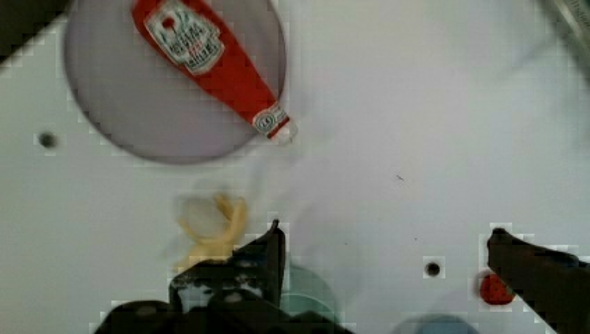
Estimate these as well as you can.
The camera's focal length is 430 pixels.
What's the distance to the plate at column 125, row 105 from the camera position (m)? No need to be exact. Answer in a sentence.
From the viewpoint of this photo, the plate at column 125, row 105 is 0.48 meters away.

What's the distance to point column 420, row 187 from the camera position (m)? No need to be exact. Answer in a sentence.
From the viewpoint of this photo, point column 420, row 187 is 0.51 meters away.

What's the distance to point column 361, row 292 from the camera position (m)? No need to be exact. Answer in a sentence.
From the viewpoint of this photo, point column 361, row 292 is 0.49 meters away.

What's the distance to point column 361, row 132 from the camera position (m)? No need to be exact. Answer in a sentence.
From the viewpoint of this photo, point column 361, row 132 is 0.52 meters away.

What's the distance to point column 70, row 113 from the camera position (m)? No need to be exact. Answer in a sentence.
From the viewpoint of this photo, point column 70, row 113 is 0.51 meters away.

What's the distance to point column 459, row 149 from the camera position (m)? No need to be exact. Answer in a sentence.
From the viewpoint of this photo, point column 459, row 149 is 0.52 meters away.

